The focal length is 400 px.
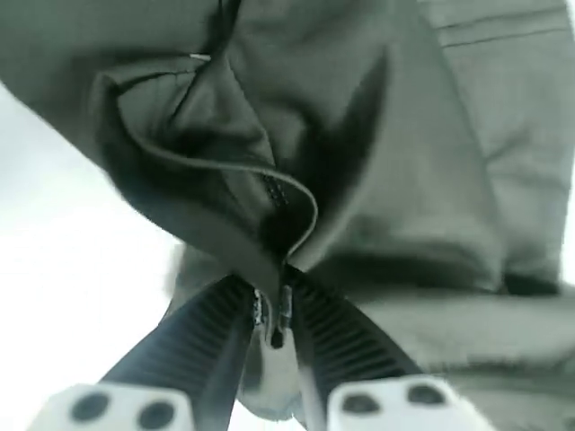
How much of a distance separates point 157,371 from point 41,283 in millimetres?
114

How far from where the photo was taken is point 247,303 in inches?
4.31

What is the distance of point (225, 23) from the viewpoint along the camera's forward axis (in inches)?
5.10

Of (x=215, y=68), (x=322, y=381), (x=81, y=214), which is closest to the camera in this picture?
(x=322, y=381)

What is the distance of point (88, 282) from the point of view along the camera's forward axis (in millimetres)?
168

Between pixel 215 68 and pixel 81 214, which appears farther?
pixel 81 214

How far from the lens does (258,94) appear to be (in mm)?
137

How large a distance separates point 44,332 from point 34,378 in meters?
0.03

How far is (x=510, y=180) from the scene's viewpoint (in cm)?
15.9

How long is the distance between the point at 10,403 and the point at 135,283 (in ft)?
0.29

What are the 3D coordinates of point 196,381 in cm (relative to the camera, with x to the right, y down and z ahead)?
(-2.0, 3.3, 8.1)

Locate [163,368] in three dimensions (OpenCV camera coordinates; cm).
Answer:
(-2.7, 3.1, 8.3)

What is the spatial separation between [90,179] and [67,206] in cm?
1.5

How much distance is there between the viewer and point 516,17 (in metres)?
0.14

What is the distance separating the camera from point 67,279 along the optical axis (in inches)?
6.55

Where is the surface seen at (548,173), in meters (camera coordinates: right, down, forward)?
(0.098, -0.016, 0.158)

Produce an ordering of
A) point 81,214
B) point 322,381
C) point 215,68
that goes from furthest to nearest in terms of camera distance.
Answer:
point 81,214 → point 215,68 → point 322,381

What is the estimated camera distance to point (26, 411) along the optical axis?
0.19 m

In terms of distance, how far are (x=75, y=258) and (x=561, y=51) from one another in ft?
0.65

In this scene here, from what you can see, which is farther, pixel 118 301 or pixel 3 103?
pixel 118 301

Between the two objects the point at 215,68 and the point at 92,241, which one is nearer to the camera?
the point at 215,68

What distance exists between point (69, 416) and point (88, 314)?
11.5cm

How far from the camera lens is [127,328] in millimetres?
176
